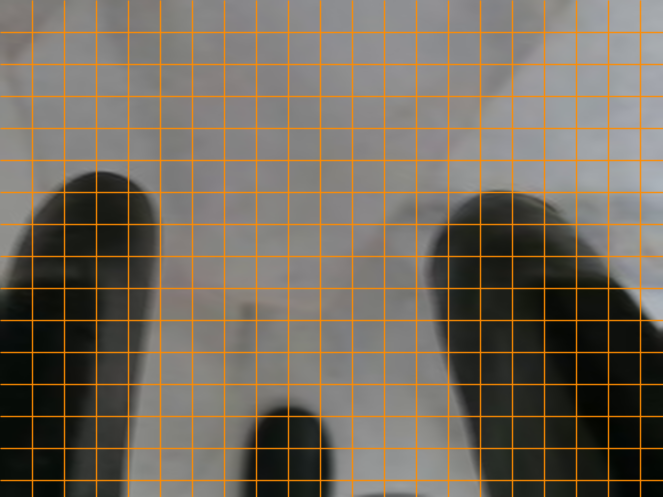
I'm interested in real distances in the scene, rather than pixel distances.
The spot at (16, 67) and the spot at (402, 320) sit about 383 mm from each other.
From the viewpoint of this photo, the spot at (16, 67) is 627 mm away.
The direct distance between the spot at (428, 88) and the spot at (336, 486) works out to 336 mm.
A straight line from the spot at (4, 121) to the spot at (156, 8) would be 158 mm long.
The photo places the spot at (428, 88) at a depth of 675 mm.
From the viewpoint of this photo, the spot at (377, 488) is 661 mm away.
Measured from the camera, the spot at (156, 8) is 644 mm away.
